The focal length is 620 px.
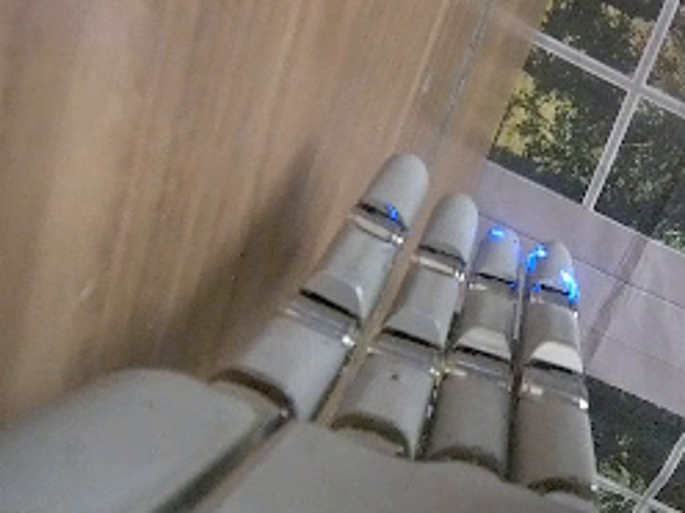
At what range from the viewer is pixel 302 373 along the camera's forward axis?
11.1 centimetres

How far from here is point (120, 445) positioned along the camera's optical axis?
0.07 metres

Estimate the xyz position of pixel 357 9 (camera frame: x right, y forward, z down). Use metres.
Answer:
(0.007, 0.186, -0.063)

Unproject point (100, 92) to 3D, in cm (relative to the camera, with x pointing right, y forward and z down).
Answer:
(-3.4, 11.5, -2.2)

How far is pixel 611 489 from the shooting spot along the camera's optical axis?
639 millimetres

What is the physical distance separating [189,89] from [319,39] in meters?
0.05

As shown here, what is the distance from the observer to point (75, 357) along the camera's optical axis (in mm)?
141

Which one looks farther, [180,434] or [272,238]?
[272,238]

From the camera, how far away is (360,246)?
5.58 inches

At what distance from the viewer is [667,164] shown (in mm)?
539

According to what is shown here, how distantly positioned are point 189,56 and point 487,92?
344 mm

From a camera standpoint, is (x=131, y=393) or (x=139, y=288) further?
(x=139, y=288)

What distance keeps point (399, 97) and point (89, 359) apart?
0.501 ft

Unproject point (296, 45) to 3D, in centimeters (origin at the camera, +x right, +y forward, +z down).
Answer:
(-0.8, 16.5, -4.6)

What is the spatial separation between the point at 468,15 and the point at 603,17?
1.015 ft

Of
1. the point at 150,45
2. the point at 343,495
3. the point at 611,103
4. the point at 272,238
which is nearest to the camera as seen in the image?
the point at 343,495

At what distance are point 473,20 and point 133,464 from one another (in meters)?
0.28

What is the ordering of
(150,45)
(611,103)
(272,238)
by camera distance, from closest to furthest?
(150,45), (272,238), (611,103)

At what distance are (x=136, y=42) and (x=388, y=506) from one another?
0.08 meters

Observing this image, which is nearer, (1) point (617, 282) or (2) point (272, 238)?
(2) point (272, 238)

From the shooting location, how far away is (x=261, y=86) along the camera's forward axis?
0.520 ft

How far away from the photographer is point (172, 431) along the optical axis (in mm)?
77

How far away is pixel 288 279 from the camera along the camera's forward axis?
231 millimetres
